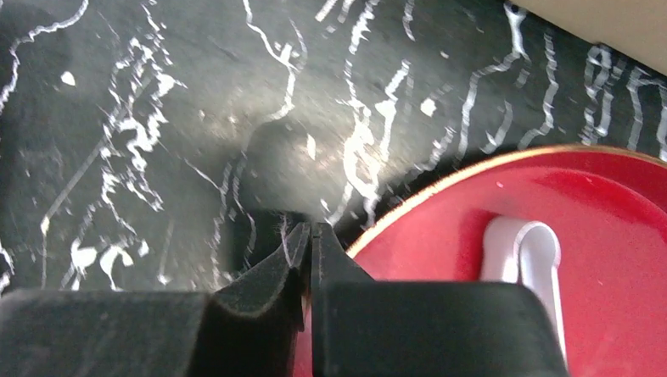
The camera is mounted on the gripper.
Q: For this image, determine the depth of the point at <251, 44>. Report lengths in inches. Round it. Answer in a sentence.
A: The point at <251, 44> appears at a camera distance of 6 in.
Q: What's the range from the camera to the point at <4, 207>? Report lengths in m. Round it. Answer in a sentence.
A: The point at <4, 207> has a depth from the camera of 0.15 m.
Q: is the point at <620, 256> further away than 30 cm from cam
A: No.
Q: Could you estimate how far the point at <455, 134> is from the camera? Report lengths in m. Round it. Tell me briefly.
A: The point at <455, 134> sits 0.18 m from the camera.
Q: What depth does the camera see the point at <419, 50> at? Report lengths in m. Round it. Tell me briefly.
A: The point at <419, 50> is at a depth of 0.17 m.
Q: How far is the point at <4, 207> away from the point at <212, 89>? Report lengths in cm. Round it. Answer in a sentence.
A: The actual distance between the point at <4, 207> and the point at <212, 89> is close to 10 cm.
